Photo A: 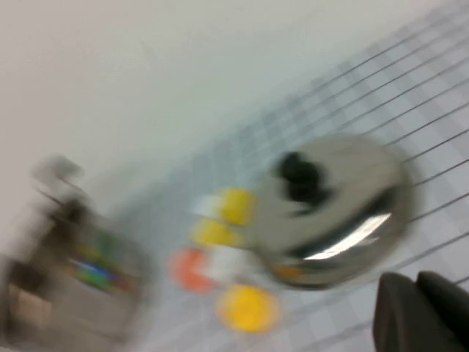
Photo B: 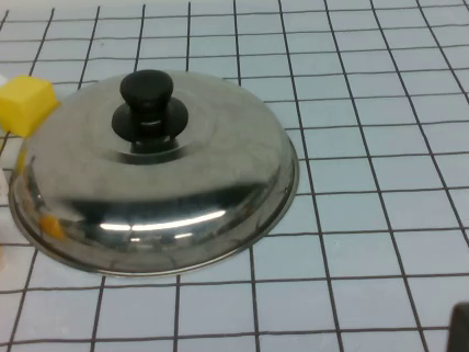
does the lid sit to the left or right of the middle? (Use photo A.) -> Right
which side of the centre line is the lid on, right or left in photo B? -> Left
